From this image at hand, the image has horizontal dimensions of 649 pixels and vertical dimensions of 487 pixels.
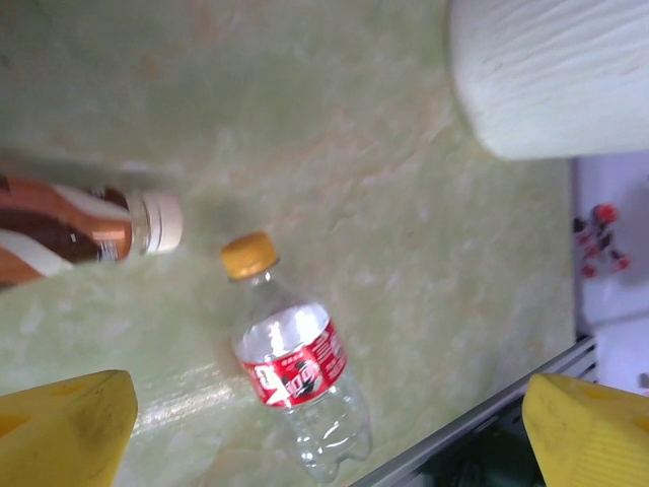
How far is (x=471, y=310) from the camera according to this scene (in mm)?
419

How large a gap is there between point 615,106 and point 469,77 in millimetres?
123

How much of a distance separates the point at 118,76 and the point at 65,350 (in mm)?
148

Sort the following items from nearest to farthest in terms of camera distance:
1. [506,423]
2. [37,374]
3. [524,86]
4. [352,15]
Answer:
1. [37,374]
2. [352,15]
3. [524,86]
4. [506,423]

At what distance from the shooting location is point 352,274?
1.047 ft

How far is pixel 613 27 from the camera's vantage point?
278 millimetres

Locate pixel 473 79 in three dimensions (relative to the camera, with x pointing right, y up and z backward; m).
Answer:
(0.141, 0.155, -0.375)

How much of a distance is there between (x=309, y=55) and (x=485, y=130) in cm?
21.0

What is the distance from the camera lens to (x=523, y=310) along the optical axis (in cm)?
48.8

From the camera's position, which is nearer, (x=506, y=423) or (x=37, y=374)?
(x=37, y=374)

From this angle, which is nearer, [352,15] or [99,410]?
[99,410]

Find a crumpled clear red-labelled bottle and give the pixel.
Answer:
(296, 376)

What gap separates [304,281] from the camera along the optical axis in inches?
11.51

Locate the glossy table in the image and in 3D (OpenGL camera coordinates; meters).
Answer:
[303,122], at (-0.015, 0.088, -0.289)

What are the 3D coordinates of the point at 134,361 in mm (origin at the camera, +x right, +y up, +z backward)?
(-107, -67, -223)

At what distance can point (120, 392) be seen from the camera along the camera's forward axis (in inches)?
3.46

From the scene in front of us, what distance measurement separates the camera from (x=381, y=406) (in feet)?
1.123

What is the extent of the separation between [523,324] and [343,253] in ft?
0.999

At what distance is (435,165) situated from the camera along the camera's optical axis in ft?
1.243
